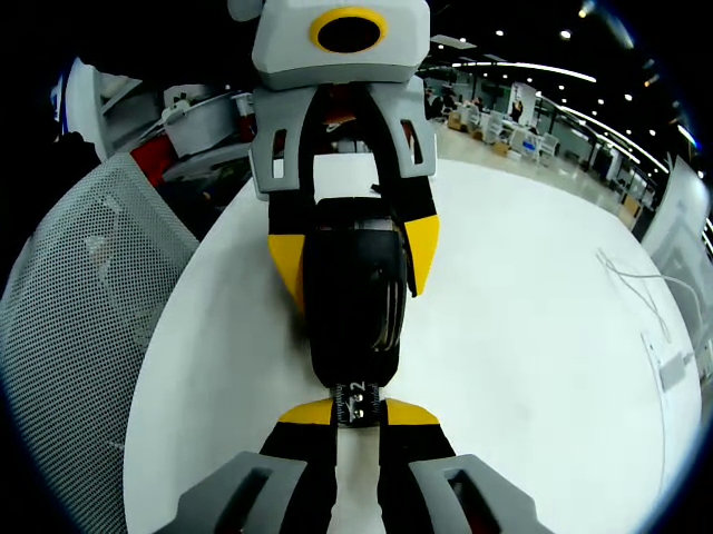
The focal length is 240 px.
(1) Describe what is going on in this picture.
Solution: Two robot grippers with yellow-tipped fingers face each other over a white table, with a black tape measure between them. The near gripper is at the end of the tape, and the far one is around the body. A grey mesh chair is on the left, and a bright office space with more chairs is in the background.
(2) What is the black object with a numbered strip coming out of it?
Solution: A tape measure.
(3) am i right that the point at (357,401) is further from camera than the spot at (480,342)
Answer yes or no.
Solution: No
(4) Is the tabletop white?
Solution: Yes, it is white.
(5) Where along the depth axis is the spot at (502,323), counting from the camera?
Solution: 161 mm
